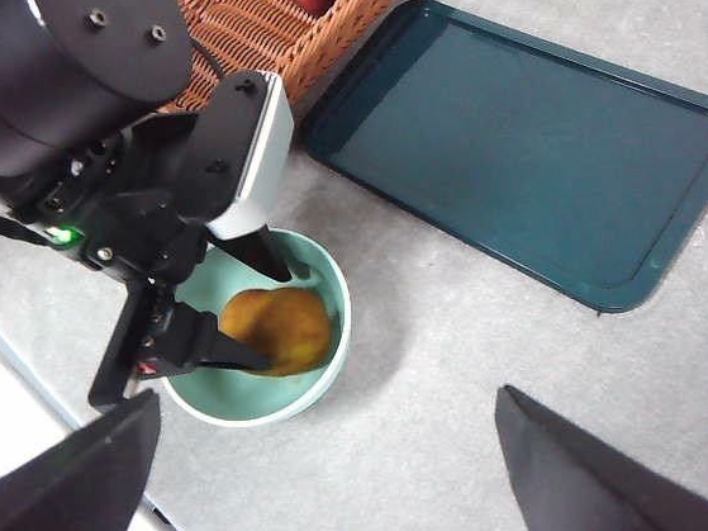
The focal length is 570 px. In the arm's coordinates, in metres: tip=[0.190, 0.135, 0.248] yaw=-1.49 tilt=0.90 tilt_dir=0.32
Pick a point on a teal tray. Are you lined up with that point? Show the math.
Teal tray: pixel (521, 145)
Going straight down, the gripper lands at: (440, 511)
Gap right in the image ~ 0.075 m
Gap up in the image ~ 0.230 m
Image right, in the arm's axes = (cos(yaw), sin(yaw)) = (cos(-1.49), sin(-1.49)) = (0.081, -0.997)
Image up, in the arm's axes = (-sin(yaw), cos(yaw)) = (0.997, 0.081)
Move = gap right * image right + gap up * image up = 0.075 * (0.081, -0.997) + 0.230 * (0.997, 0.081) = (0.235, -0.056) m
Goal = tip + move = (0.190, 0.135) + (0.235, -0.056) = (0.425, 0.079) m
Distance to move = sqrt(0.235**2 + (-0.056)**2) = 0.242 m
Lined up (within 0.02 m)? 0.242 >= 0.02, so no
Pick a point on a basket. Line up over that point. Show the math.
Basket: pixel (269, 23)
Going straight down, the gripper lands at: (440, 511)
Gap right in the image ~ -0.109 m
Gap up in the image ~ 0.384 m
Image right, in the arm's axes = (cos(yaw), sin(yaw)) = (cos(-1.49), sin(-1.49)) = (0.081, -0.997)
Image up, in the arm's axes = (-sin(yaw), cos(yaw)) = (0.997, 0.081)
Move = gap right * image right + gap up * image up = -0.109 * (0.081, -0.997) + 0.384 * (0.997, 0.081) = (0.374, 0.140) m
Goal = tip + move = (0.190, 0.135) + (0.374, 0.140) = (0.564, 0.275) m
Distance to move = sqrt(0.374**2 + 0.140**2) = 0.399 m
Lined up before the move (within 0.02 m)? 0.399 >= 0.02, so no
